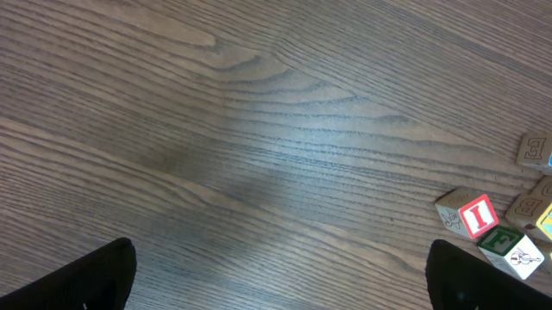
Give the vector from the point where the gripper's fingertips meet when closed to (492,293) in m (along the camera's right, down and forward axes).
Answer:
(0.050, -0.002, -0.032)

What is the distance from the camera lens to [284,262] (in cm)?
24.9

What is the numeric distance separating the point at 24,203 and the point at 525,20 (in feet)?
1.576

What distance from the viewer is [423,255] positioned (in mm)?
266

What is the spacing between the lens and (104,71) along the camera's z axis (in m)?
0.227

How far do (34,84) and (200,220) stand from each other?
0.559 ft

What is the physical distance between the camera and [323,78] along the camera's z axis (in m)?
0.249

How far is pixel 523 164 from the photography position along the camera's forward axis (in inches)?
10.84

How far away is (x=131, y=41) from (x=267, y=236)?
20.0cm

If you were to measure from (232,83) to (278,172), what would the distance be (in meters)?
0.086

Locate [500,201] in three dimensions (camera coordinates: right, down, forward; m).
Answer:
(0.221, 0.046, 0.274)

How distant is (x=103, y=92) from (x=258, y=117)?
128 millimetres

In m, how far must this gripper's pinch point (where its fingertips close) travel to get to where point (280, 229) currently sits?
0.156

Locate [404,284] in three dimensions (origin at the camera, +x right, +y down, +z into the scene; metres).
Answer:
(0.121, 0.123, 0.264)

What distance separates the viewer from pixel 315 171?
0.822ft

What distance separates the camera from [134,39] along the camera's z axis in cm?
22.9

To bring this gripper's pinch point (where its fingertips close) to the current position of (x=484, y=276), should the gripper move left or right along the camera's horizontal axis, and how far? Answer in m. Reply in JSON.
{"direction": "right", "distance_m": 0.052}

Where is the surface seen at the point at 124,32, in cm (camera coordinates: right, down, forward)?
(-12.5, -10.2, 22.8)

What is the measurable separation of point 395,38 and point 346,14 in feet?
0.167

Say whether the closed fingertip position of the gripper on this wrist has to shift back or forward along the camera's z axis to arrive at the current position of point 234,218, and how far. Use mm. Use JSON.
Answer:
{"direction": "forward", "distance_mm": 148}

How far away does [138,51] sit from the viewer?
0.230 m

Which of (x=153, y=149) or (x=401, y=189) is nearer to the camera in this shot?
(x=153, y=149)

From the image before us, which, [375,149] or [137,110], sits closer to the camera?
[137,110]

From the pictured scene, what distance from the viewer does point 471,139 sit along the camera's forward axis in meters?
0.269
